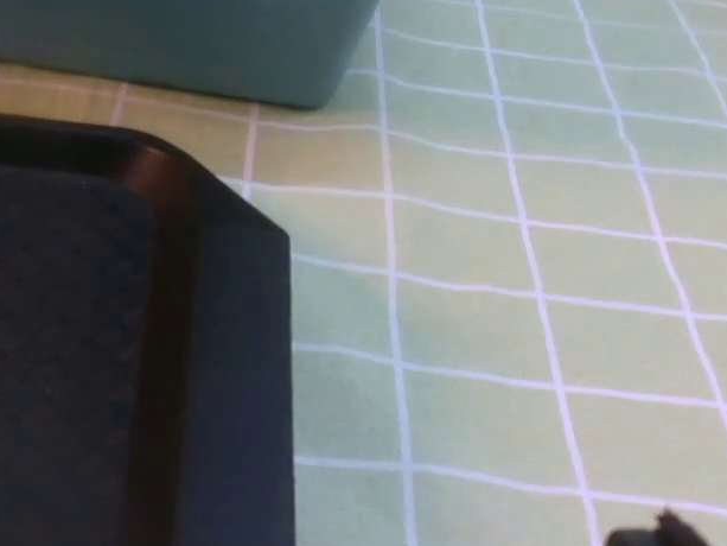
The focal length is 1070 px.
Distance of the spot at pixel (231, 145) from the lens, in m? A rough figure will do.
Estimated at 0.38 metres.
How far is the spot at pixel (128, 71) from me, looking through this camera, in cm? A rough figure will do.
I'd estimate 39 centimetres.
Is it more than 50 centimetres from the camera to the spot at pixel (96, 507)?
No.
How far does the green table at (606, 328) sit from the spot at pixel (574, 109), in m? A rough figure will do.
~0.13 metres
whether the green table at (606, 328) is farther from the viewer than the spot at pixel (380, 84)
No.
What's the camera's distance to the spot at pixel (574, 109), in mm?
It's 435 millimetres away.
